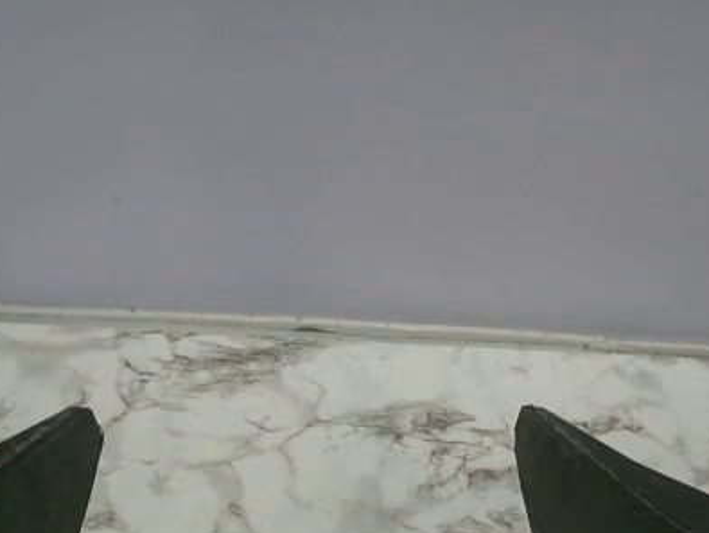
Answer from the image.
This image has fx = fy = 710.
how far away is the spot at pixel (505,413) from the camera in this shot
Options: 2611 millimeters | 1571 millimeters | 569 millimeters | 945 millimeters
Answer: 569 millimeters
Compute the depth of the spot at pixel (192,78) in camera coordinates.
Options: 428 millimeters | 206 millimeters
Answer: 428 millimeters
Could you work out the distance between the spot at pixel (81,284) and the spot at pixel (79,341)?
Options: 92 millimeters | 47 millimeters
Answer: 47 millimeters
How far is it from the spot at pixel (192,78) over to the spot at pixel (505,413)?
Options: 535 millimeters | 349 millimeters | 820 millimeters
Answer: 349 millimeters
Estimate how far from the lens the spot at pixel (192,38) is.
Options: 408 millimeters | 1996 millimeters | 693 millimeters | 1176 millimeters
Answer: 408 millimeters
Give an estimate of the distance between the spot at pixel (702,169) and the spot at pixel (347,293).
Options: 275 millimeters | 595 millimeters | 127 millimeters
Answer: 275 millimeters
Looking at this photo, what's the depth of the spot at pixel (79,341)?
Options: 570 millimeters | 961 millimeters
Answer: 570 millimeters
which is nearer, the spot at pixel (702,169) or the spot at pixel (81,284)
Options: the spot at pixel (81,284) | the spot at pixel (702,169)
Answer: the spot at pixel (702,169)
